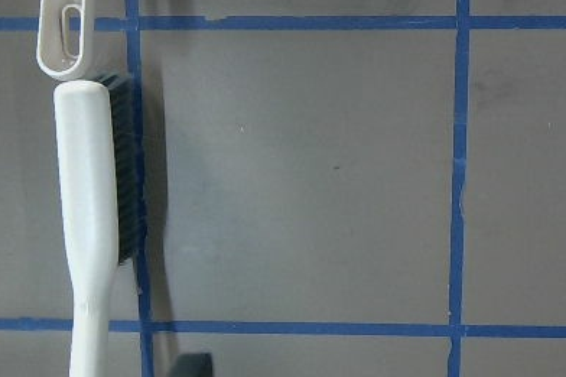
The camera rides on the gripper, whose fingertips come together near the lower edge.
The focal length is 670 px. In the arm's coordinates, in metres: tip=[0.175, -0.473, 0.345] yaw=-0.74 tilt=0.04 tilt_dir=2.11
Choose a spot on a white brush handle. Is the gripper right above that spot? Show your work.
White brush handle: pixel (81, 101)
Spot straight below the gripper: (401, 162)
Offset right in the image ≈ -0.214 m
Offset up in the image ≈ 0.052 m
Image right, in the arm's axes = (cos(yaw), sin(yaw)) = (cos(-0.74), sin(-0.74)) = (0.738, -0.674)
Image up, in the arm's axes = (-sin(yaw), cos(yaw)) = (0.674, 0.738)
Move = offset right * image right + offset up * image up = -0.214 * (0.738, -0.674) + 0.052 * (0.674, 0.738) = (-0.123, 0.183) m
New position = tip + move = (0.175, -0.473) + (-0.123, 0.183) = (0.052, -0.290) m
Length of the move = sqrt((-0.123)^2 + 0.183^2) = 0.220 m
Lined up (within 0.02 m)? 0.220 >= 0.02, so no
